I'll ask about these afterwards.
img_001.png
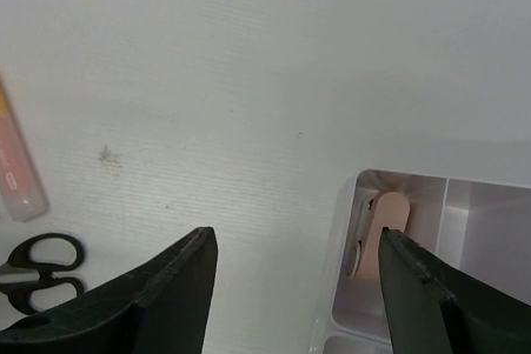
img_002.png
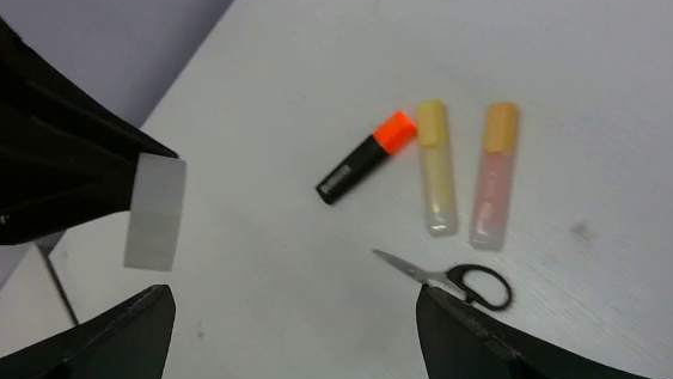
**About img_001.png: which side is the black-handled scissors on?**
left

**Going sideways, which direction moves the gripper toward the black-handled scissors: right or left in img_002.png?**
right

